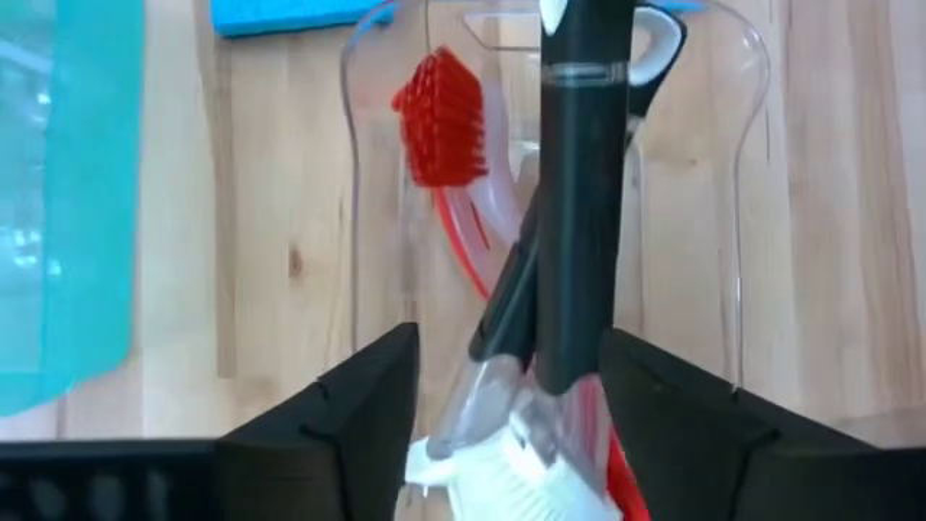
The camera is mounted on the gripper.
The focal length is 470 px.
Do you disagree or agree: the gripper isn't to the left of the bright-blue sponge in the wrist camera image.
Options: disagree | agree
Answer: agree
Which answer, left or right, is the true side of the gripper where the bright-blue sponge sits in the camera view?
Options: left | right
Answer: left
